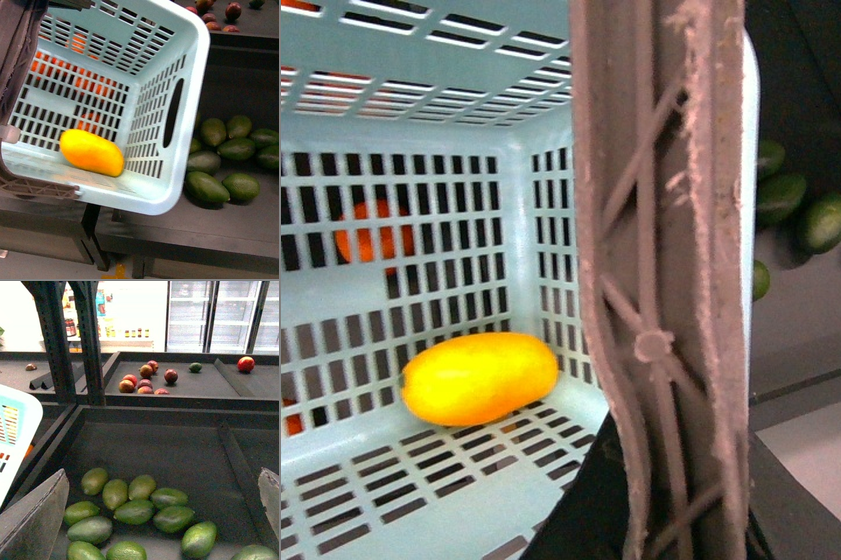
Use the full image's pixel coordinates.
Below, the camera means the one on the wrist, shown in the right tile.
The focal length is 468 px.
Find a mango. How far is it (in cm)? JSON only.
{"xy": [480, 375], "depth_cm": 29.5}
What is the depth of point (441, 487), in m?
0.26
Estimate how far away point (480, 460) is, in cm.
28.9
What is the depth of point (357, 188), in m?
0.31
